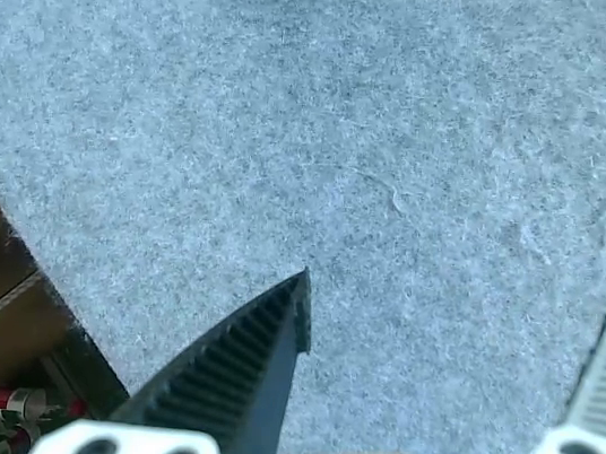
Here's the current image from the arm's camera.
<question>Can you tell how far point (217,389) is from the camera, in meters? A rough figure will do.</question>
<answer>0.10 meters</answer>
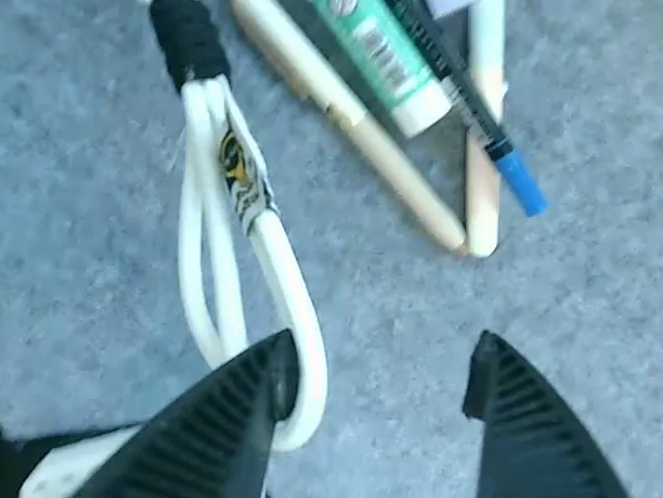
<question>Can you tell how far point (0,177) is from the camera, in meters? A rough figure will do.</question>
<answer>0.21 meters</answer>
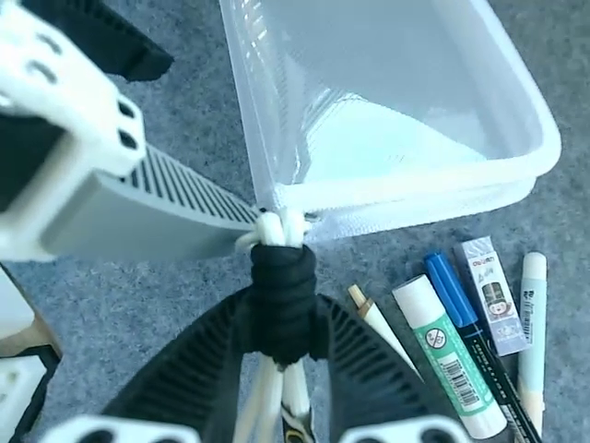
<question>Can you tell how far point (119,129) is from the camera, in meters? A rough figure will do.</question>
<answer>0.08 meters</answer>
